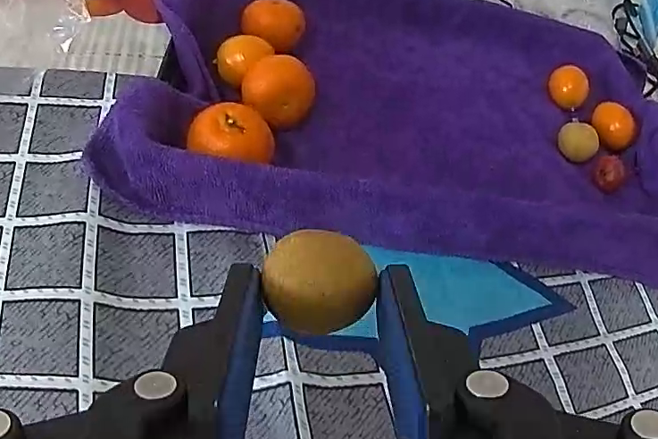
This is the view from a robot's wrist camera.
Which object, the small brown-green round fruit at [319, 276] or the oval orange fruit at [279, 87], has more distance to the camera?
The more distant is the oval orange fruit.
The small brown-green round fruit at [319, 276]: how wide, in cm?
It's about 2.4 centimetres across.
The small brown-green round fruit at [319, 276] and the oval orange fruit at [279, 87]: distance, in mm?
It's about 180 millimetres.
